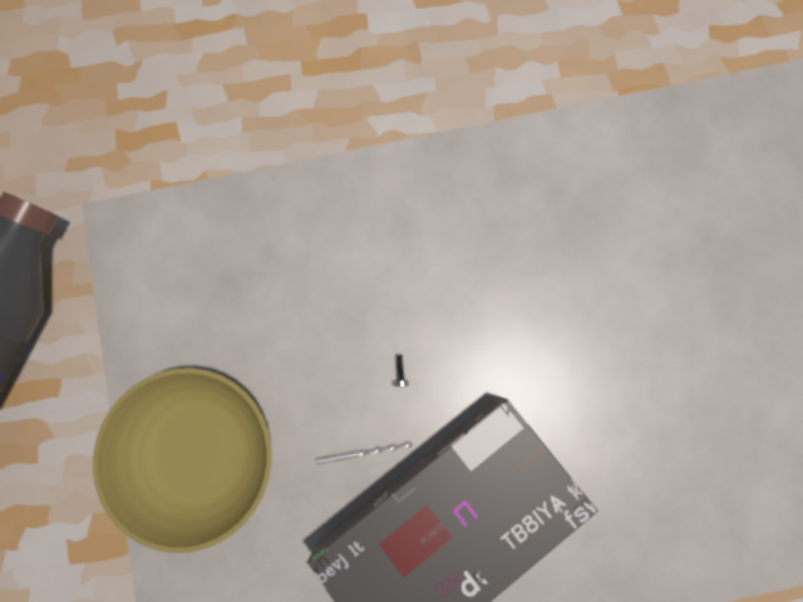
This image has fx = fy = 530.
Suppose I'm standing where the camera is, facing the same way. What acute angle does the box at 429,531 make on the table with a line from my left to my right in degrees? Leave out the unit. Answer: 38
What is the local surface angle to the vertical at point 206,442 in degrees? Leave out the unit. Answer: 90
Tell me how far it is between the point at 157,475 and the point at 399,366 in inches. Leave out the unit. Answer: 6.5
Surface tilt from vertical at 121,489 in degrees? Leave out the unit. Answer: 36
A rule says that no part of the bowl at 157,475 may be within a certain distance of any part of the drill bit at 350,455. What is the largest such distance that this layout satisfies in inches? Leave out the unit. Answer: 1.2
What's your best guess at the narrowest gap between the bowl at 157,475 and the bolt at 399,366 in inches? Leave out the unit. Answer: 3.1
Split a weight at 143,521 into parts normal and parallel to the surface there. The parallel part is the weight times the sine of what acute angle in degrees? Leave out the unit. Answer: 55
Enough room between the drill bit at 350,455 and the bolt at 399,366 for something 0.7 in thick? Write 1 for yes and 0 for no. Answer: 1
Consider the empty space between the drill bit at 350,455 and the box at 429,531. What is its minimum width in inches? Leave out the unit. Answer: 0.3
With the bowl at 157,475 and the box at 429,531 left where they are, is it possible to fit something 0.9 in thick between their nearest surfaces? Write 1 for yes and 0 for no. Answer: 1
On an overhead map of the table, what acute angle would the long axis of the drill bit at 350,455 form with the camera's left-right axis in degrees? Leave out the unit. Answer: 10
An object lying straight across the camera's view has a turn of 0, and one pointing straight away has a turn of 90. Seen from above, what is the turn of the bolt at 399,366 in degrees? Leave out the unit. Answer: 87
